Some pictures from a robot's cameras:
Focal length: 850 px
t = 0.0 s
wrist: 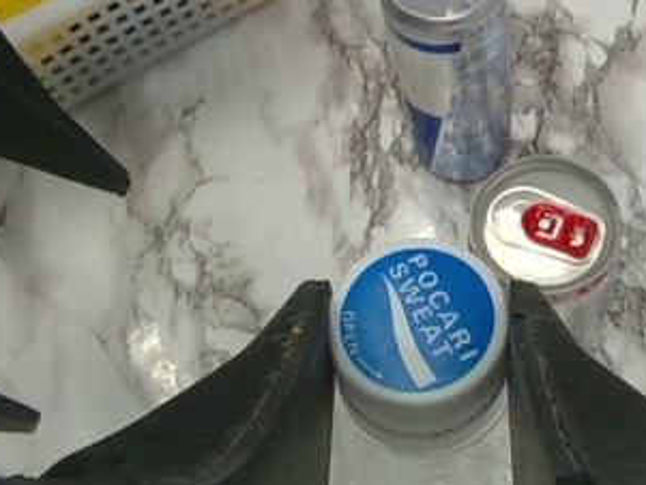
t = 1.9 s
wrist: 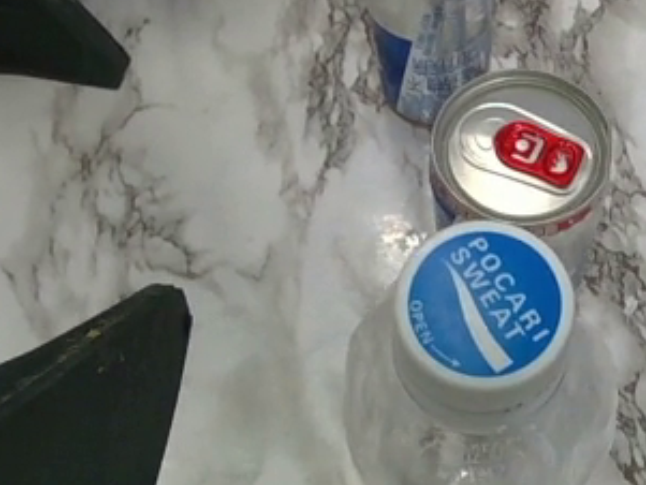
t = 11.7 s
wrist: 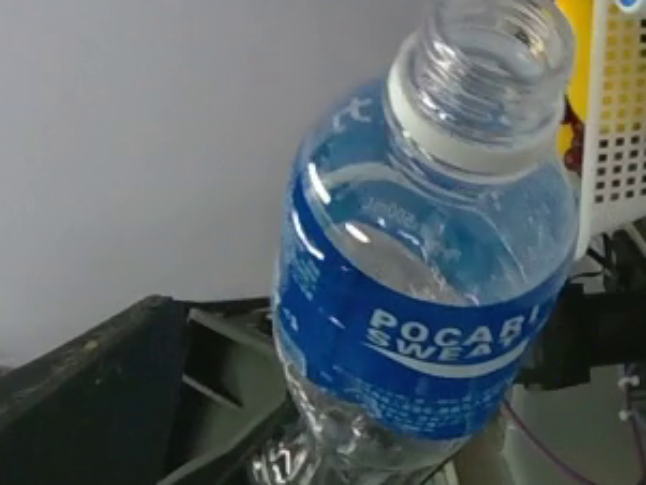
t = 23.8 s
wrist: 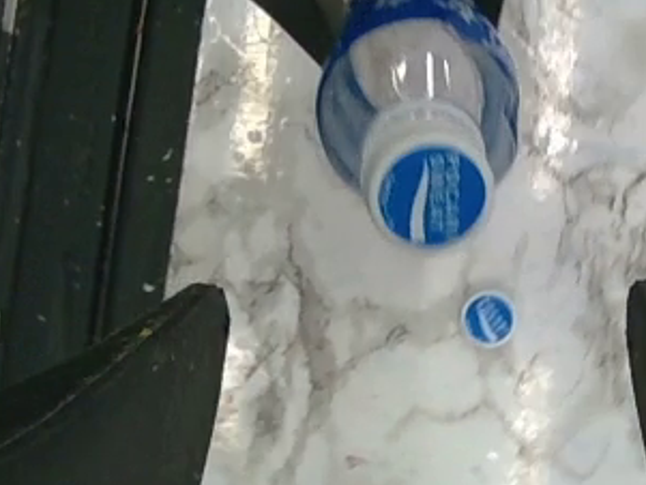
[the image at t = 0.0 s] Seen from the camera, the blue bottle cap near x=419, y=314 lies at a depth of 5.1 in.
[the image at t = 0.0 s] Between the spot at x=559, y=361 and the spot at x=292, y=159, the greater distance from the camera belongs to the spot at x=292, y=159.
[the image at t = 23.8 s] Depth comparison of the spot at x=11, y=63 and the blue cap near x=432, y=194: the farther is the spot at x=11, y=63.
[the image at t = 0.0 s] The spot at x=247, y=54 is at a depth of 19.7 in.
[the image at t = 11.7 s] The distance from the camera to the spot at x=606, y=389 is 31.9 in.
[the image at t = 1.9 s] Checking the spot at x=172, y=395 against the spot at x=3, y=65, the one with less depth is the spot at x=172, y=395.
